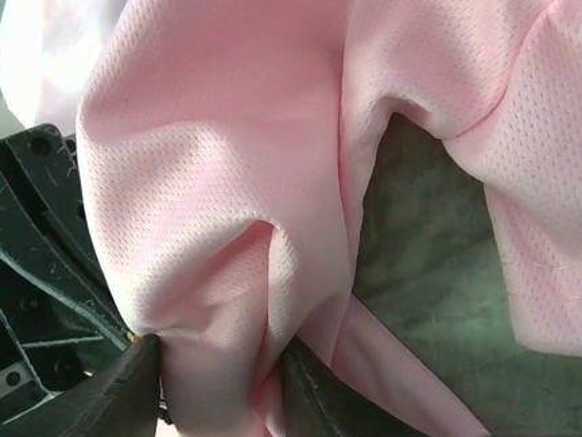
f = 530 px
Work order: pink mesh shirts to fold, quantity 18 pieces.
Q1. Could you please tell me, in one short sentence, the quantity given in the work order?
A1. The work order gives a quantity of 18 pieces.

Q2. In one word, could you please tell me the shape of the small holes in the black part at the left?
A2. Round

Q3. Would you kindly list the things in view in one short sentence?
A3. There is pink fabric, a pair of dark gripper fingers, a black mechanical part, a whitish area at the top left and a grey-green surface.

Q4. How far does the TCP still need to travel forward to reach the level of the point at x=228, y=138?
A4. 1.6 cm.

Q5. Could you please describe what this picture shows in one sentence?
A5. A close-up view shows a pink, dimpled fabric being held between dark gripper fingers above a grey-green surface, with a black mechanical part at the left.

